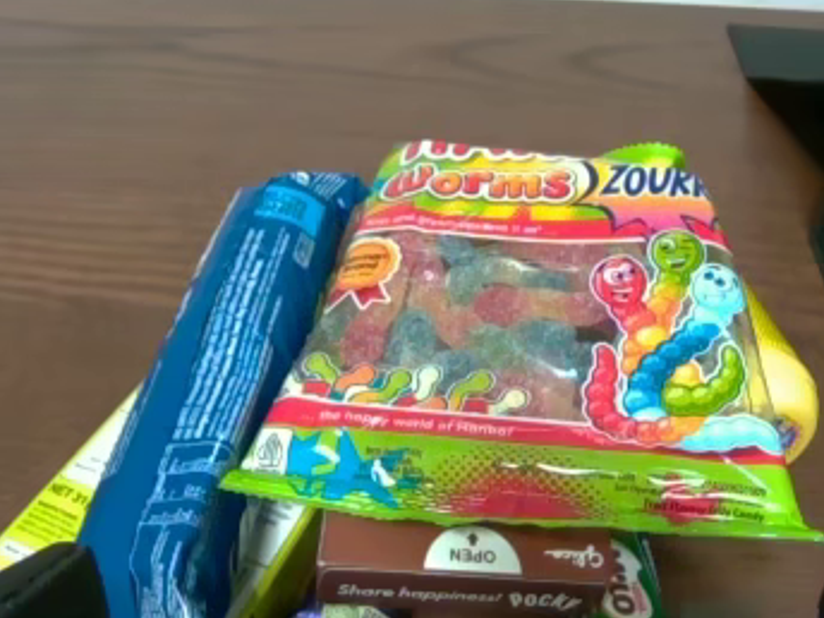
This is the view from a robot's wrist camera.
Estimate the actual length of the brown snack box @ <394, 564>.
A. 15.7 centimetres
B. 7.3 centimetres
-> B. 7.3 centimetres
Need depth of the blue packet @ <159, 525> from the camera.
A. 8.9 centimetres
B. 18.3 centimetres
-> B. 18.3 centimetres
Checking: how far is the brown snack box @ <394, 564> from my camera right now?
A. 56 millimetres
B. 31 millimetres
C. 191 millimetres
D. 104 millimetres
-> C. 191 millimetres
